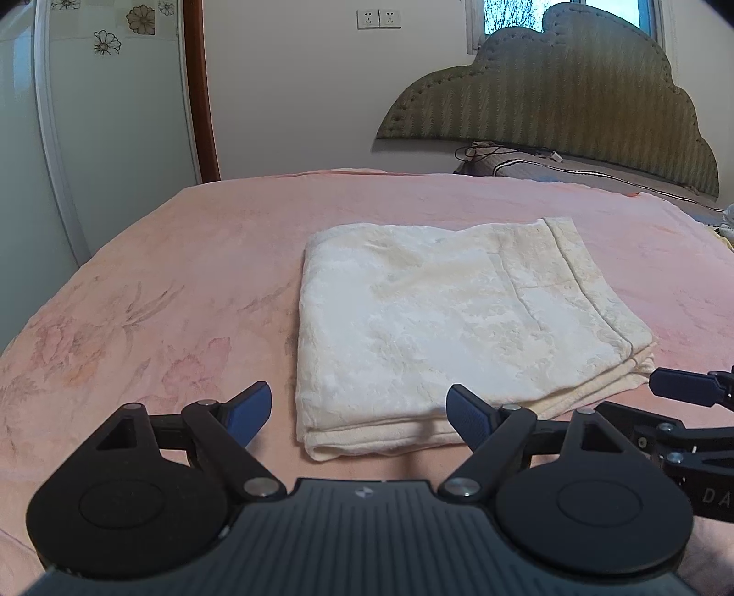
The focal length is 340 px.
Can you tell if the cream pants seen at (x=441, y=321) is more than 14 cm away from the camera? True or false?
True.
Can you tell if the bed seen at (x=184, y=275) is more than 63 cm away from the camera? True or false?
False.
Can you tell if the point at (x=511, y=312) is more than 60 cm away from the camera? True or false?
False.
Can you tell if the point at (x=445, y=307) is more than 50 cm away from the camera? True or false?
False.
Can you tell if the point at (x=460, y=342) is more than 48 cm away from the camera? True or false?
False.
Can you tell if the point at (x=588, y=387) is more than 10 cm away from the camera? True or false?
True.
